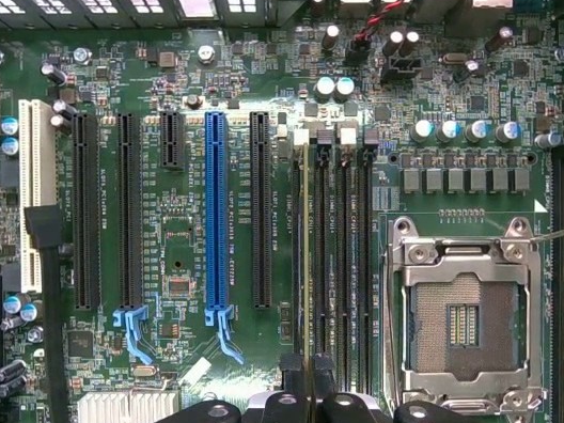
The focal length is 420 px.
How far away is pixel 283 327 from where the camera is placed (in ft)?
0.651

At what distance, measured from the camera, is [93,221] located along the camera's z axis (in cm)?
19.7

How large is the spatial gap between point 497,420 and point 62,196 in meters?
0.235

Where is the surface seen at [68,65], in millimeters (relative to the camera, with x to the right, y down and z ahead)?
(-102, -70, 202)

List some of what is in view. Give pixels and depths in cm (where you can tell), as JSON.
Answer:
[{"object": "empty processor socket", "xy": [459, 319], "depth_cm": 19.7}, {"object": "ram", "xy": [307, 246]}]

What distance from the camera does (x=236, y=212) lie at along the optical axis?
20.0cm

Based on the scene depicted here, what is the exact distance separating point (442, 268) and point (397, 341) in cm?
4.0

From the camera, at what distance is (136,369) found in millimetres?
196

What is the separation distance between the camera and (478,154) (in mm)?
202

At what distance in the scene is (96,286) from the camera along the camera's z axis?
0.196 metres

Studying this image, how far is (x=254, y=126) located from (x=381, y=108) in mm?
61

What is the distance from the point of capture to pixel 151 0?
17.9 centimetres

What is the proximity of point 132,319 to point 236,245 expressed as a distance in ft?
0.189

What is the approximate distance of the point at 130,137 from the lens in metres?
0.196

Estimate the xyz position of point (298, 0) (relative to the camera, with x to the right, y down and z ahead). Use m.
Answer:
(0.008, -0.099, 0.200)
